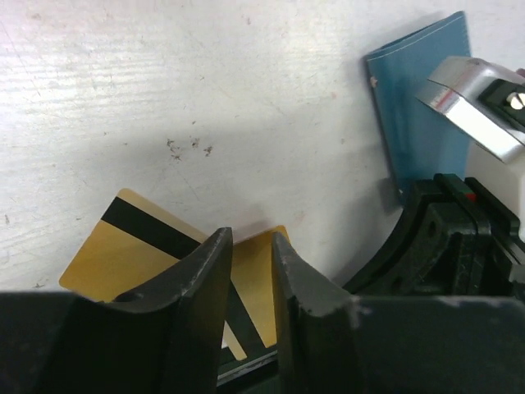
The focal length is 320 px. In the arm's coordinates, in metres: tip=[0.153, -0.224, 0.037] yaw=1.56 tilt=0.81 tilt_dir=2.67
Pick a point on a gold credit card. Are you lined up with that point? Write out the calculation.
Gold credit card: at (137, 240)
Where the gripper would land if it went straight down: (231, 224)
Offset right in the image ≈ -0.047 m
Offset up in the image ≈ -0.004 m
Image right, in the arm's axes = (cos(yaw), sin(yaw)) = (cos(1.56), sin(1.56)) = (0.011, 1.000)
Image up, in the arm's axes = (-sin(yaw), cos(yaw)) = (-1.000, 0.011)
Move = offset right · image right + offset up · image up = -0.047 · (0.011, 1.000) + (-0.004) · (-1.000, 0.011) = (0.003, -0.047) m
New position = tip + move = (0.153, -0.224) + (0.003, -0.047) = (0.156, -0.271) m
Length of the move = √(0.003² + (-0.047)²) = 0.047 m
Lined up (within 0.02 m)? 0.047 ≥ 0.02, so no
